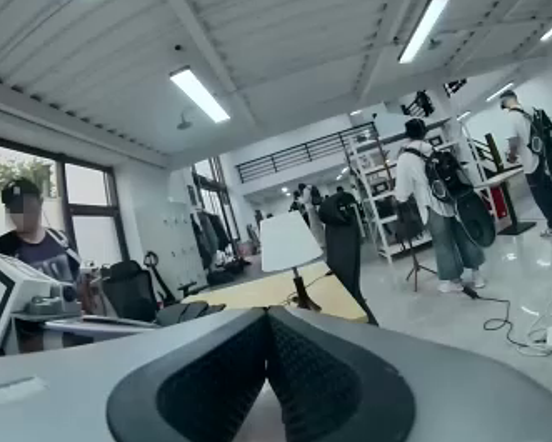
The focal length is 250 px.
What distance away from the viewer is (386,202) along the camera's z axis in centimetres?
369.1

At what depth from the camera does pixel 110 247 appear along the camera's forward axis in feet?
10.121

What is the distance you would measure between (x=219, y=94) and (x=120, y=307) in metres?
2.700

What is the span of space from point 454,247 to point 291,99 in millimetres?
3042

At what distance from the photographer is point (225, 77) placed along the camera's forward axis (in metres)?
2.329

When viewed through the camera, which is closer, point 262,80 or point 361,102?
point 262,80

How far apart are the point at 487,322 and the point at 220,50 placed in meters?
3.199

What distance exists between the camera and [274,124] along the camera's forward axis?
4057mm

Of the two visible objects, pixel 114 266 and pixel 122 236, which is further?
pixel 122 236

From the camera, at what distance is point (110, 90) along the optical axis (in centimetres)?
213.4

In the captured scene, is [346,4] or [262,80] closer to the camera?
[346,4]

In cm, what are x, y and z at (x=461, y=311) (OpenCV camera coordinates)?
(142.0, 73.3, 169.2)

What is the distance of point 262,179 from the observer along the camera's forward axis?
4.591m

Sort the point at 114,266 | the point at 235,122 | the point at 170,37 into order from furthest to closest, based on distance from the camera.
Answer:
the point at 235,122
the point at 114,266
the point at 170,37

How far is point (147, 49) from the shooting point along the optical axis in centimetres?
178.0

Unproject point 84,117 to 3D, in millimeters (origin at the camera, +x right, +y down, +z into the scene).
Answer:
(-2284, -1164, 2377)

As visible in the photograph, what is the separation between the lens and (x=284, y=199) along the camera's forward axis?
4.753 meters

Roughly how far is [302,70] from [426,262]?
2.933 metres

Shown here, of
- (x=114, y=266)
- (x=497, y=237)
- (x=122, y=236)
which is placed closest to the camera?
(x=114, y=266)

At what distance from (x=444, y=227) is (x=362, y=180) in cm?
177.9

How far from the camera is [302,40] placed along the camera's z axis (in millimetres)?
2318

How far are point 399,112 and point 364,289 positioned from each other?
3.286 meters

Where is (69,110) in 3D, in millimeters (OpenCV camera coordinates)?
(-2313, -1157, 2144)
